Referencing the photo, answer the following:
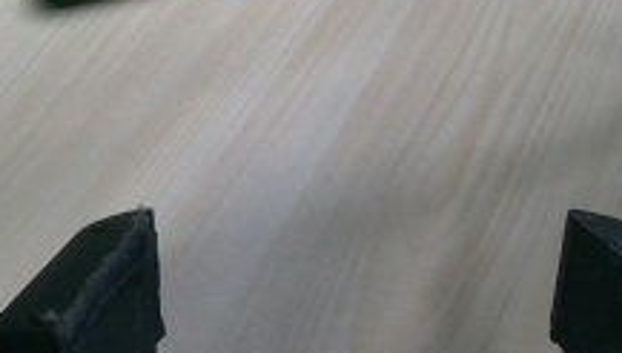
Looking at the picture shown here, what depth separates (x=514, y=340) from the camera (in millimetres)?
150

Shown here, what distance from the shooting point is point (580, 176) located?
0.179 meters

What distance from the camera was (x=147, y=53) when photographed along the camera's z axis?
0.217 m

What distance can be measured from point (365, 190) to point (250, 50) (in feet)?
0.229

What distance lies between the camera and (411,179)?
0.592 feet

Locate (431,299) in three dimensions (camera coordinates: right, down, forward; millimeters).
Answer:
(31, 32, 158)

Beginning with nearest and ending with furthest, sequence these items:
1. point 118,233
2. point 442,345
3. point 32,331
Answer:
1. point 32,331
2. point 118,233
3. point 442,345

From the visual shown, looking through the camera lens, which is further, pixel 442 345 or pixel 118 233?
pixel 442 345

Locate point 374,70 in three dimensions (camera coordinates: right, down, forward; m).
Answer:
(0.021, -0.035, 0.207)

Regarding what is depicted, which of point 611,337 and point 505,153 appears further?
point 505,153

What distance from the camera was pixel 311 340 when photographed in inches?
5.99

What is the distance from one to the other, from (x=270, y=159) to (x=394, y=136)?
0.038m

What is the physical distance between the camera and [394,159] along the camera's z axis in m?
0.185

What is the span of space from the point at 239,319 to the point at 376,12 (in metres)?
0.123

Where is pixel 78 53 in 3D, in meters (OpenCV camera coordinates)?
(-0.081, -0.043, 0.218)

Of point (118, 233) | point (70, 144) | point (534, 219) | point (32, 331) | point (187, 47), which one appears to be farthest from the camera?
point (187, 47)

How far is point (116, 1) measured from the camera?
0.769 feet

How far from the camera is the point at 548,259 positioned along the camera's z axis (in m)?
0.163

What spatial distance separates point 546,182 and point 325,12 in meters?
0.098

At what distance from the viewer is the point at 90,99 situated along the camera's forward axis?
205 mm

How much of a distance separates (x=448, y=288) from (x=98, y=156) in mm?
110

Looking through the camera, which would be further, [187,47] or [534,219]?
[187,47]

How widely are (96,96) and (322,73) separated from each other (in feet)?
0.245
